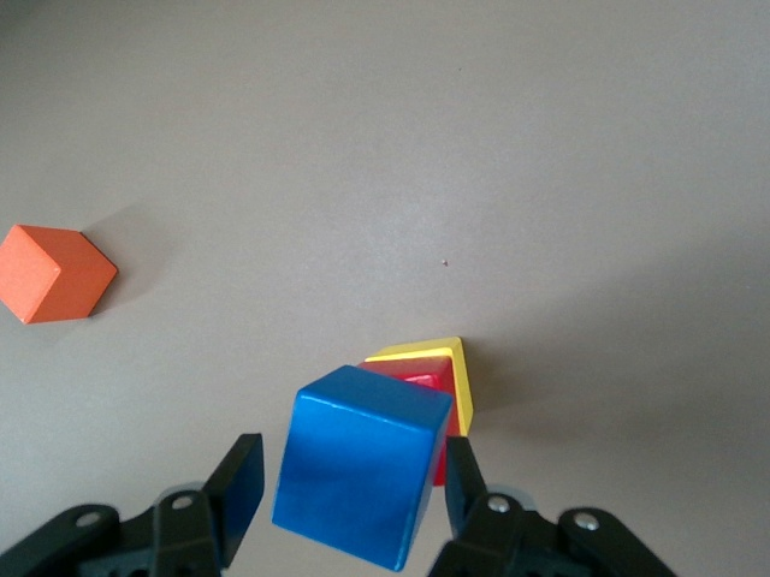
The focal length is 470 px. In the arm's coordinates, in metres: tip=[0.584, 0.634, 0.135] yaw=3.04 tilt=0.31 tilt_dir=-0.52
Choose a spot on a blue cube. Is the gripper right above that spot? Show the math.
Blue cube: at (361, 479)
Spot straight below the gripper: (357, 459)
Error right in the image ≈ 0.006 m
Error up in the image ≈ 0.000 m
Image right, in the arm's axes = (cos(yaw), sin(yaw)) = (cos(3.04), sin(3.04)) = (-0.995, 0.101)
Image up, in the arm's axes = (-sin(yaw), cos(yaw)) = (-0.101, -0.995)
Move = error right * image right + error up * image up = 0.006 * (-0.995, 0.101) + 0.000 * (-0.101, -0.995) = (-0.006, 0.001) m
Target = tip + move = (0.584, 0.634) + (-0.006, 0.001) = (0.578, 0.635) m
Distance to move = sqrt((-0.006)^2 + 0.001^2) = 0.006 m
Lined up (within 0.02 m)? 0.006 < 0.02, so yes
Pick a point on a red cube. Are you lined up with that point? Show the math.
Red cube: at (418, 380)
Spot straight below the gripper: (357, 459)
Error right in the image ≈ 0.015 m
Error up in the image ≈ 0.023 m
Image right, in the arm's axes = (cos(yaw), sin(yaw)) = (cos(3.04), sin(3.04)) = (-0.995, 0.101)
Image up, in the arm's axes = (-sin(yaw), cos(yaw)) = (-0.101, -0.995)
Move = error right * image right + error up * image up = 0.015 * (-0.995, 0.101) + 0.023 * (-0.101, -0.995) = (-0.017, -0.021) m
Target = tip + move = (0.584, 0.634) + (-0.017, -0.021) = (0.567, 0.613) m
Distance to move = sqrt((-0.017)^2 + (-0.021)^2) = 0.027 m
Lined up (within 0.02 m)? 0.027 >= 0.02, so no
